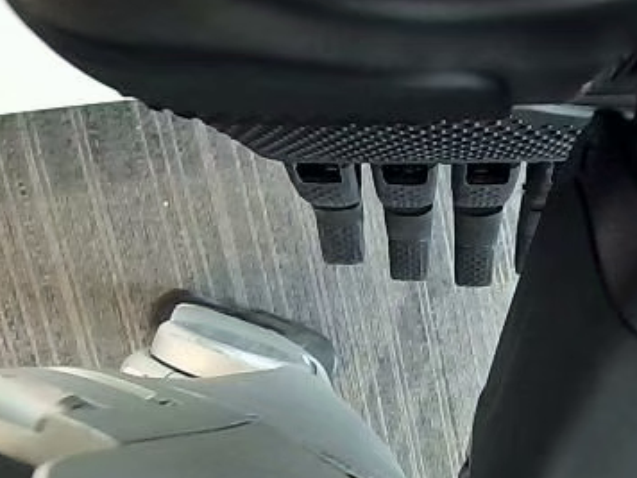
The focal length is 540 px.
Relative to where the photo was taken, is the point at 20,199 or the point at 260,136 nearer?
the point at 260,136

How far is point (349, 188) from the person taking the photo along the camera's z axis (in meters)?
0.149

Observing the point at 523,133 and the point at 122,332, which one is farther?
the point at 122,332

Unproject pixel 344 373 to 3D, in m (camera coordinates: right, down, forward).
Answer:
(0.027, 0.138, 0.556)

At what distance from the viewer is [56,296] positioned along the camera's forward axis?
1.882 ft

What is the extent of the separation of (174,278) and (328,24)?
0.532 meters

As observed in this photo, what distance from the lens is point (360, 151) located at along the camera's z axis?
0.116 meters

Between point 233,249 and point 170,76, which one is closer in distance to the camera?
point 170,76

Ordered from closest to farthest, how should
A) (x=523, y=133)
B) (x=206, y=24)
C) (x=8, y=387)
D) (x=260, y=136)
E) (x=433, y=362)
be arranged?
(x=206, y=24)
(x=523, y=133)
(x=260, y=136)
(x=8, y=387)
(x=433, y=362)

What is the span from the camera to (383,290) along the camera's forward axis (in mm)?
551

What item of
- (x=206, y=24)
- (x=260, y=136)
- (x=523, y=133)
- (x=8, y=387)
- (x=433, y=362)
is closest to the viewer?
(x=206, y=24)

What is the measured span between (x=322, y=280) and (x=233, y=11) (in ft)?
1.645

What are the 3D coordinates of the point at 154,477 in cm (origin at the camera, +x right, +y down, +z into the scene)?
(-3.5, 5.3, 12.7)

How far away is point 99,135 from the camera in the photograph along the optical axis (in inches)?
22.17

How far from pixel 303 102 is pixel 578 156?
34 mm

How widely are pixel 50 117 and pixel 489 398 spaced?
0.566m

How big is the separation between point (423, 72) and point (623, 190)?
0.025 metres

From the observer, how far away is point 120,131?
0.561 m

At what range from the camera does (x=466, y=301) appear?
0.542m

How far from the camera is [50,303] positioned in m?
0.574

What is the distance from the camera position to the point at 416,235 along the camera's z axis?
16.9 cm

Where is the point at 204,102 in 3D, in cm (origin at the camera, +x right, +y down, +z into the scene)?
(-1.3, -1.7, 7.3)

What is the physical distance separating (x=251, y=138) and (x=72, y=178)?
19.65 inches
